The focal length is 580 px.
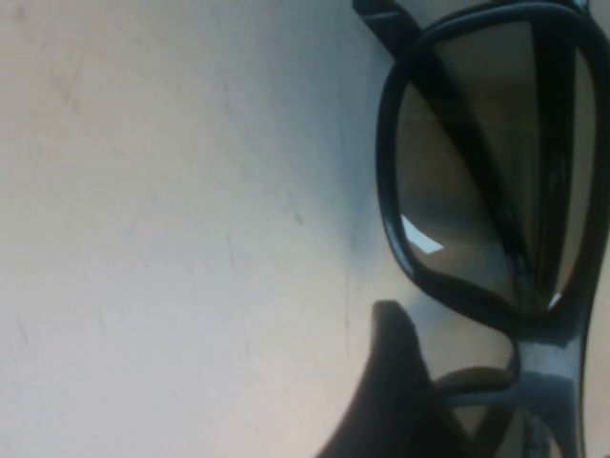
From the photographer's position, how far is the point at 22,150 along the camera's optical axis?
121 mm

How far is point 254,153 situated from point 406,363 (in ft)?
0.18

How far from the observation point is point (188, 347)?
0.14 m

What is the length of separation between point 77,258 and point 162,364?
32 mm

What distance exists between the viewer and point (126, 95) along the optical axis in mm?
117

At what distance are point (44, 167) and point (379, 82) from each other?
0.235ft

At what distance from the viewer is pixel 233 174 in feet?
0.40

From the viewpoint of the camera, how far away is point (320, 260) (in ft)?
0.43

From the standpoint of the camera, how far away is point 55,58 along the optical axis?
4.53 inches

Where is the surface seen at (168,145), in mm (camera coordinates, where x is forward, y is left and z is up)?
(120, 28, 20)

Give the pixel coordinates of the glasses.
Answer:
(487, 191)

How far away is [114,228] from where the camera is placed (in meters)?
0.13

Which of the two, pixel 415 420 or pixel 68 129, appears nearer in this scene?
pixel 415 420

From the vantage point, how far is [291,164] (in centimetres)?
12.2

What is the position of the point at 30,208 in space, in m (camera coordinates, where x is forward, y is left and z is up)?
(0.125, 0.058, 0.007)

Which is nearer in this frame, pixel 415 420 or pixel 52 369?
pixel 415 420

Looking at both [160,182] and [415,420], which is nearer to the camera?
[415,420]
